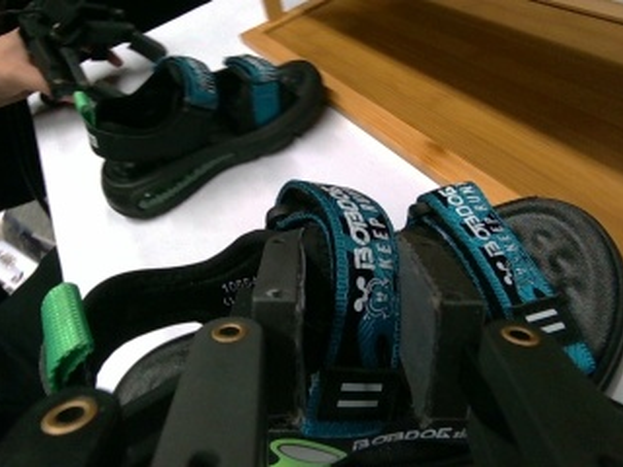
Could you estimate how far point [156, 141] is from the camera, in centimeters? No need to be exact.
28 centimeters

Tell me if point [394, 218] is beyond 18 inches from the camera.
Nope

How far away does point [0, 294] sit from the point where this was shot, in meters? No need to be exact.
0.57 meters

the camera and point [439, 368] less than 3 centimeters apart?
Nope

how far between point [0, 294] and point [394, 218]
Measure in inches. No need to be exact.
22 inches

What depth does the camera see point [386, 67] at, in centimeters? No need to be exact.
37 centimeters

